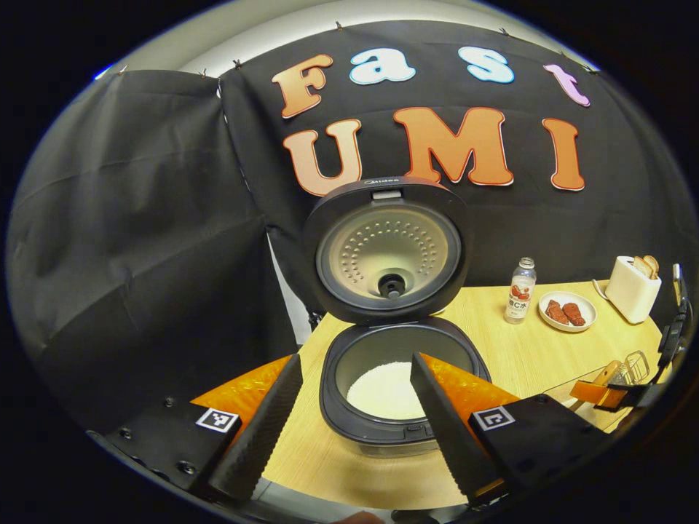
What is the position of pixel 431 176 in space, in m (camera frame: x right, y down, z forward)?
(0.258, -0.308, 0.659)

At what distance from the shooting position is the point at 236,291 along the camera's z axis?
0.86 metres

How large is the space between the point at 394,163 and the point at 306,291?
0.83m

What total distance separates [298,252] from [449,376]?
105.0 centimetres

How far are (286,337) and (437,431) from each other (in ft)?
4.22

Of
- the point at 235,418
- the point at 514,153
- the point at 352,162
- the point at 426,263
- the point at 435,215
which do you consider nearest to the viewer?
the point at 235,418

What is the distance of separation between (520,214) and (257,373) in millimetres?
810

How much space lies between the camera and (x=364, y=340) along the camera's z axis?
1.192ft

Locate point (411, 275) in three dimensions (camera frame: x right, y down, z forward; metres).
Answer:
(0.093, 0.023, 0.340)

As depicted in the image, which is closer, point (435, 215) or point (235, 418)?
point (235, 418)

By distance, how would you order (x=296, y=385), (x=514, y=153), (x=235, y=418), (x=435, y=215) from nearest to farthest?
(x=235, y=418) < (x=296, y=385) < (x=435, y=215) < (x=514, y=153)

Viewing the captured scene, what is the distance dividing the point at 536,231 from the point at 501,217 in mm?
149

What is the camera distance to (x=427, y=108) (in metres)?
0.56

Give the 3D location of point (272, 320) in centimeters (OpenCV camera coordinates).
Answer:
(-39.3, 33.9, 111.1)

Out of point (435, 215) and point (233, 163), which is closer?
point (435, 215)

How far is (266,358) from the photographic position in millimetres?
1006

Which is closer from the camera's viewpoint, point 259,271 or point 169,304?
point 169,304

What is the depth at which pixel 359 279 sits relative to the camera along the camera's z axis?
0.35 metres

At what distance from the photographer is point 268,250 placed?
1.10m

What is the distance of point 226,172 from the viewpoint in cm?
85.2

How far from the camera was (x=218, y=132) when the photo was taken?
0.80 m

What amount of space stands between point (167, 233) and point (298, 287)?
741 mm

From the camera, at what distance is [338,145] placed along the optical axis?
750 millimetres
